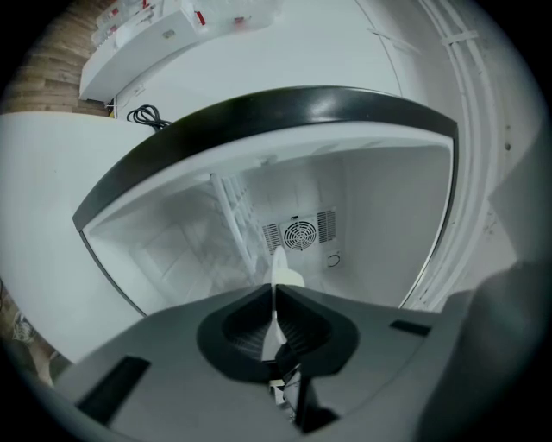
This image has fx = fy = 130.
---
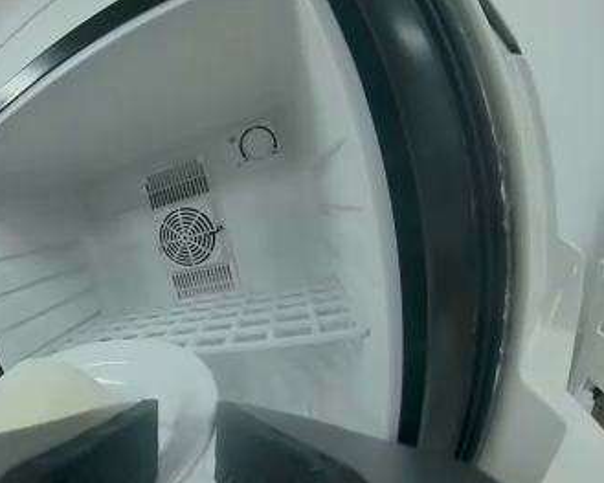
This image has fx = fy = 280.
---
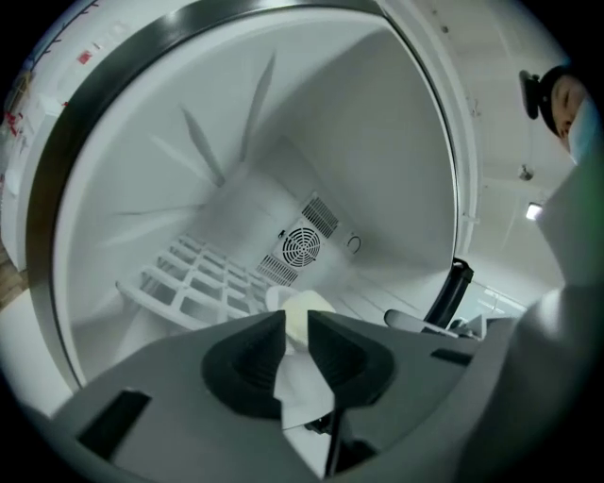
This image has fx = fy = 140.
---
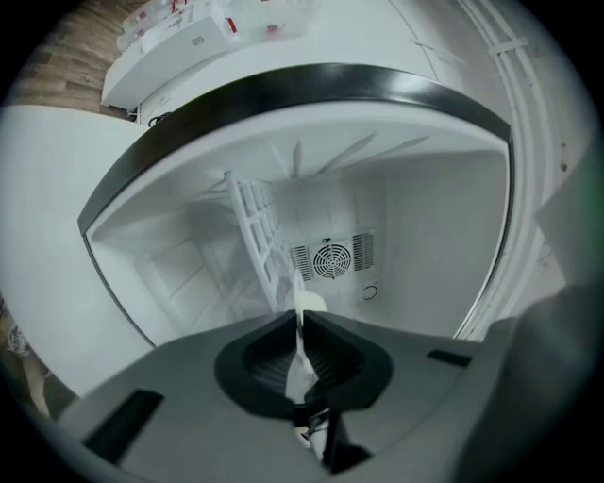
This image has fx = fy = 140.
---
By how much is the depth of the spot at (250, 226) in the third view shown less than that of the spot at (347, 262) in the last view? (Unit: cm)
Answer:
6.7 centimeters.
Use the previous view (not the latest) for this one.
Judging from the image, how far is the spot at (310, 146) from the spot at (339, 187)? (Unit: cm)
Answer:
Approx. 9.0 centimeters.
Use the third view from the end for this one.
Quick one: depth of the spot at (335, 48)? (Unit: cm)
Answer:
Approx. 13.8 centimeters.
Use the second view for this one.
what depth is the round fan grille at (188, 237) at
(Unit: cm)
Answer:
Approx. 34.2 centimeters.
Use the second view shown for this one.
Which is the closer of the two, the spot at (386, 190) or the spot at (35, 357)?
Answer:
The spot at (386, 190).
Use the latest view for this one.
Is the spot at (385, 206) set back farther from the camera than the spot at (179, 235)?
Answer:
Yep.
